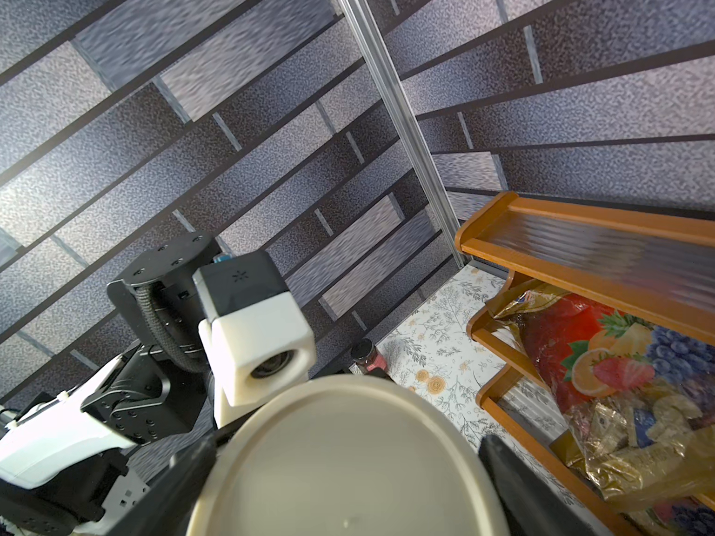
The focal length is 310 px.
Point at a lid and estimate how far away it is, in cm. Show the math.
Location: (347, 469)
Endpoints: (216, 464), (480, 464)
Apparent size = 480 - 216 = 264 px
True size ~ 6.9 cm
Distance = focal length * true size / apparent size = 310 * 6.9 / 264 = 8.1 cm
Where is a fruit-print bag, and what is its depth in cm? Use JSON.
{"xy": [664, 403], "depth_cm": 26.7}
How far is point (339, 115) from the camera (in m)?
0.66
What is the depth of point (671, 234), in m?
0.27
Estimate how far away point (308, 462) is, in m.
0.08
